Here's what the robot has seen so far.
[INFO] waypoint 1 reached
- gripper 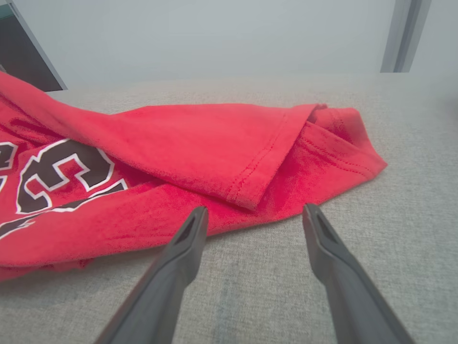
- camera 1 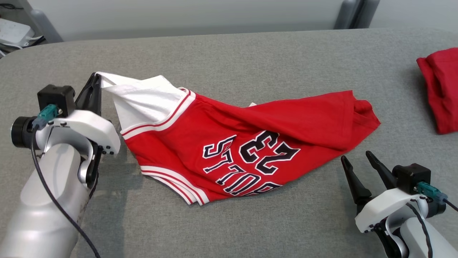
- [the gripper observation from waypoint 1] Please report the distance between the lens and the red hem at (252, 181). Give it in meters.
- 0.137 m
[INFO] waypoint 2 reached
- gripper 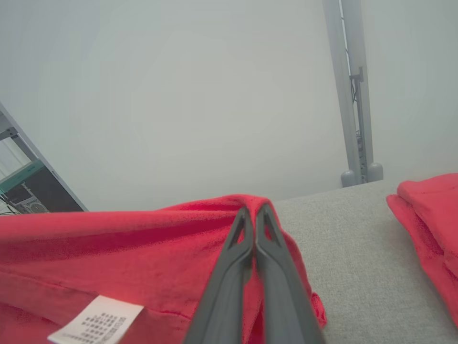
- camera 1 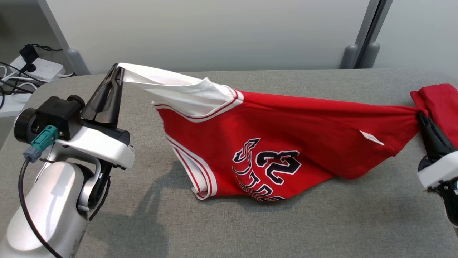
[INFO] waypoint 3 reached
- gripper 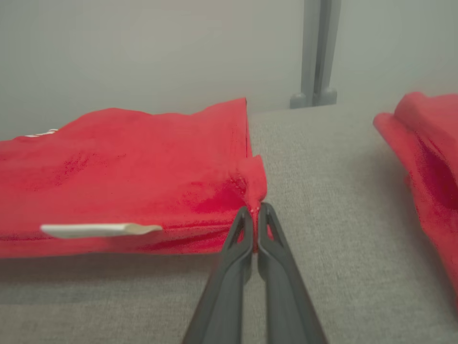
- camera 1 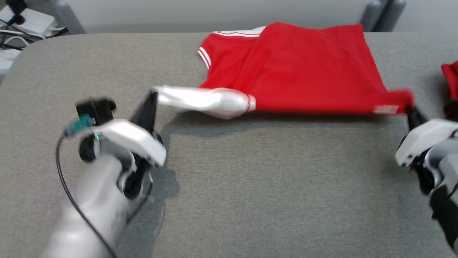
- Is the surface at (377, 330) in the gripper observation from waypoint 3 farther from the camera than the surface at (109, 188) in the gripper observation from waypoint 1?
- No
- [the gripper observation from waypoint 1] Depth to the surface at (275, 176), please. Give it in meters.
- 0.151 m
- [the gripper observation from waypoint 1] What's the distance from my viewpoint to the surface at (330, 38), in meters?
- 0.530 m
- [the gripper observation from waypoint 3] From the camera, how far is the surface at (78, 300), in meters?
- 0.159 m
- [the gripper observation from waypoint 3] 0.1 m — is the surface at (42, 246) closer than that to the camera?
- No
